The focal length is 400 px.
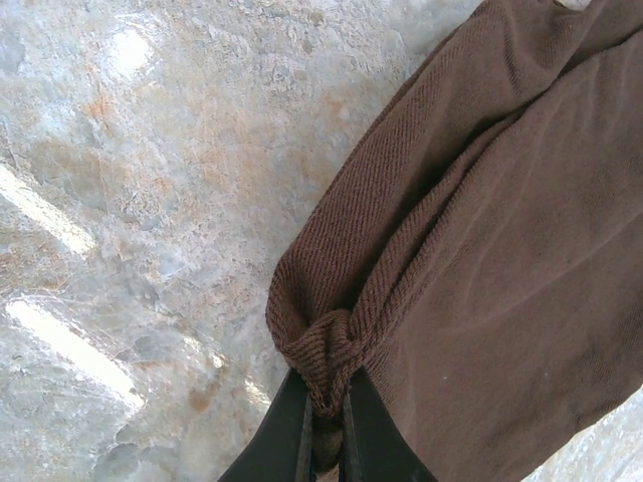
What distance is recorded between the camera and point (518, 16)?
0.634 feet

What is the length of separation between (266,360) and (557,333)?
183mm

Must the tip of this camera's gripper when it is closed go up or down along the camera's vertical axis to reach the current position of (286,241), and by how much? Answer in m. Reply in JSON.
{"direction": "up", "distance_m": 0.035}

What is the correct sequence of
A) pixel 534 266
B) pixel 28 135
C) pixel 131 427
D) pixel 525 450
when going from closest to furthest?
pixel 28 135
pixel 131 427
pixel 534 266
pixel 525 450

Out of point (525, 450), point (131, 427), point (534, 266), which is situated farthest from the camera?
point (525, 450)

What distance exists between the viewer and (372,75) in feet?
0.632

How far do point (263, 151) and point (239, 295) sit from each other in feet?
0.227

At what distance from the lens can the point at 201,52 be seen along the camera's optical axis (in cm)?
16.7

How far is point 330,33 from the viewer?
7.21 inches

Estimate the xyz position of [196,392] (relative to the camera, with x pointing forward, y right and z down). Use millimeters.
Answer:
(190, -60, 71)

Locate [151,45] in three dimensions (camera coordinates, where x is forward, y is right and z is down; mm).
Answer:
(161, -70, -82)

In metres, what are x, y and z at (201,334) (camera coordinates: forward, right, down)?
(0.186, -0.056, 0.043)

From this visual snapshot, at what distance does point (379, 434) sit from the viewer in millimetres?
60

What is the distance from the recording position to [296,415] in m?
0.066

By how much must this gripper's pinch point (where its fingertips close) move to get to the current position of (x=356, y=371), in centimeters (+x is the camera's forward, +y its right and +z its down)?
(-1.1, 0.6, -0.6)

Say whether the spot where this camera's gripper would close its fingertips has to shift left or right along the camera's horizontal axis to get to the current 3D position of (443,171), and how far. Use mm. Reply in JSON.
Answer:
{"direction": "right", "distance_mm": 59}

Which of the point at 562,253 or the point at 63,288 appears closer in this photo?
the point at 63,288

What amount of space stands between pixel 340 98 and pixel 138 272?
123 mm

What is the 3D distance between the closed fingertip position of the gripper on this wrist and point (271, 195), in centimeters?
11.0

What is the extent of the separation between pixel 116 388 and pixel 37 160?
0.339 feet

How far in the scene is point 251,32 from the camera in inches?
6.79

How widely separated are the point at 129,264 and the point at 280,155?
8.4 centimetres

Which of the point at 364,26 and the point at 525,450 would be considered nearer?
the point at 364,26

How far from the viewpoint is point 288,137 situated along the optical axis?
0.185 m

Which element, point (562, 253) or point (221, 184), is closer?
point (221, 184)

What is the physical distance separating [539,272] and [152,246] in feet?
0.682

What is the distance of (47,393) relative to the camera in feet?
0.555
